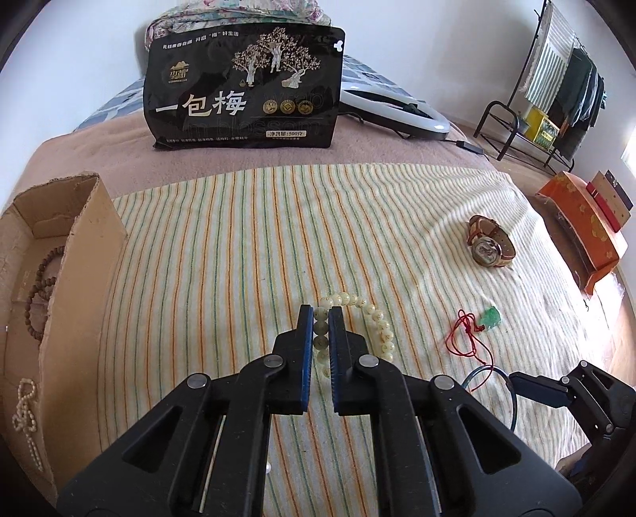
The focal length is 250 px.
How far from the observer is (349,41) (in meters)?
1.072

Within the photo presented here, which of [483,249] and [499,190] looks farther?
[499,190]

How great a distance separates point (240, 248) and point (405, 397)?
5.79 inches

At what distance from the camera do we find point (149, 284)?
0.142 meters

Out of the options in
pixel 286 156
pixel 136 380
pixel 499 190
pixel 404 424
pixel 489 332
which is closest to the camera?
pixel 404 424

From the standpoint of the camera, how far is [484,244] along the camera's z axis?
0.198 meters

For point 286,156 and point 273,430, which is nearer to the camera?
point 273,430

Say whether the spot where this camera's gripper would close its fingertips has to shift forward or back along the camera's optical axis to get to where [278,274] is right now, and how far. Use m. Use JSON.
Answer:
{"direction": "forward", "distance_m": 0.035}

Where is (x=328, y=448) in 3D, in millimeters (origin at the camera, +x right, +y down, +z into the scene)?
(6, 108, 102)

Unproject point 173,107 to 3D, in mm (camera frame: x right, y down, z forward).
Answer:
(-168, -165, 211)

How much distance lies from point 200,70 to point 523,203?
1.655 ft

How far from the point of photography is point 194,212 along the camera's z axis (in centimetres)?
18.7

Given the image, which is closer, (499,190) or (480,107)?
(499,190)

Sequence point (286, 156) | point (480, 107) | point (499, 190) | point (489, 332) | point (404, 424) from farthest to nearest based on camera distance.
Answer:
point (480, 107), point (499, 190), point (286, 156), point (489, 332), point (404, 424)

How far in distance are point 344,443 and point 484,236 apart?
210mm

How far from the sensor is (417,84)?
1338 mm

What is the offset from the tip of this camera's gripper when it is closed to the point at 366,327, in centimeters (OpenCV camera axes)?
(3.1, 1.4, 1.8)

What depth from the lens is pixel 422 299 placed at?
168 millimetres

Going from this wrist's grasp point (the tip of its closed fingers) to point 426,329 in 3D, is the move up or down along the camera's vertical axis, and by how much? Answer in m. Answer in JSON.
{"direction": "down", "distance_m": 0.020}

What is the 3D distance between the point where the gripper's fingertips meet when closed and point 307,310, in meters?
0.018

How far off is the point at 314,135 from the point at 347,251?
0.528 ft

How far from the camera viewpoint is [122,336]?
0.380 feet

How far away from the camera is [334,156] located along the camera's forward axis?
0.902 ft

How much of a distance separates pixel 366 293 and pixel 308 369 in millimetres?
96

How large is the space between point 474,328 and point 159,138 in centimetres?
39.0

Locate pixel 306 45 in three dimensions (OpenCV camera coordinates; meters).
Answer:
(-0.013, -0.225, 0.199)

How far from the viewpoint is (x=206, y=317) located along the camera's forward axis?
0.138 meters
